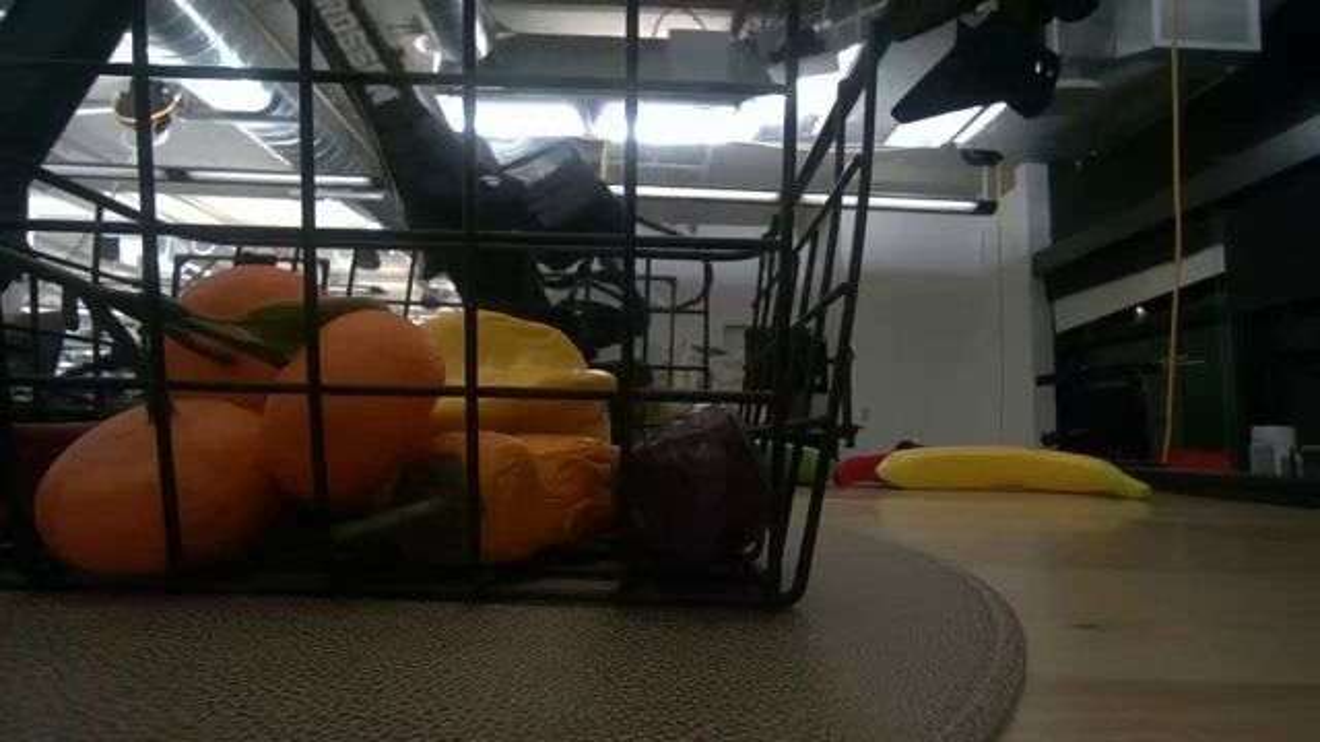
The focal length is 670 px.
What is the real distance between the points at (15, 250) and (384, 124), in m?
0.230
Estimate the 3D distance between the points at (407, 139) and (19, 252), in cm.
24.2
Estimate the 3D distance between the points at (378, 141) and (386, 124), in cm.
1.5
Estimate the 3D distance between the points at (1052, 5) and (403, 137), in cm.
38.6
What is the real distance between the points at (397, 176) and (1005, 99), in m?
0.374
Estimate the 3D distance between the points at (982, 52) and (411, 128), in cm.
35.5
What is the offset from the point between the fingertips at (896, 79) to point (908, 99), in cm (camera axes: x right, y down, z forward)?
1.7, 0.0, 2.8
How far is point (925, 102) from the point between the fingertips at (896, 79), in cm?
3.5
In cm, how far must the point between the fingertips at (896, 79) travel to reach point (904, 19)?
3.7
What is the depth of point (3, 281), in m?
0.414
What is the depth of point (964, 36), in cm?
38.3
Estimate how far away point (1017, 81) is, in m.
0.365
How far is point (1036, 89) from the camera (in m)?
0.383
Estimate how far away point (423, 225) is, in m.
0.472
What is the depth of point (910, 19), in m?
0.314
